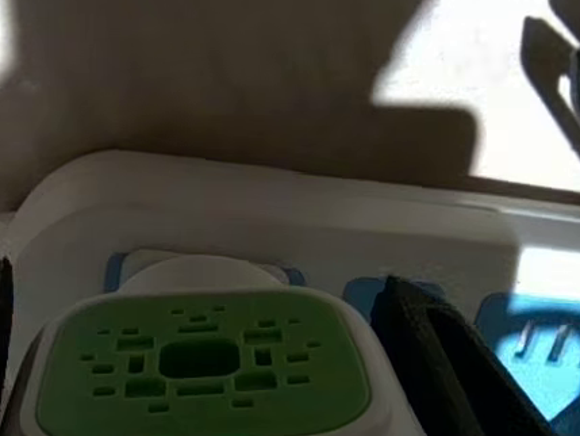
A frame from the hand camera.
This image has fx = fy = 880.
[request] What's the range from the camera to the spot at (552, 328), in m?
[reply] 0.19 m
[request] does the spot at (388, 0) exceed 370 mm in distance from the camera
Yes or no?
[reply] No
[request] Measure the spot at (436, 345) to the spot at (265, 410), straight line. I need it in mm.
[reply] 31 mm
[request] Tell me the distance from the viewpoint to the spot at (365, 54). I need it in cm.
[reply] 18 cm
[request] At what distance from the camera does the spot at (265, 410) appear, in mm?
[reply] 91 mm
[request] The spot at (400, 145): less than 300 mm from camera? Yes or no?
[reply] Yes
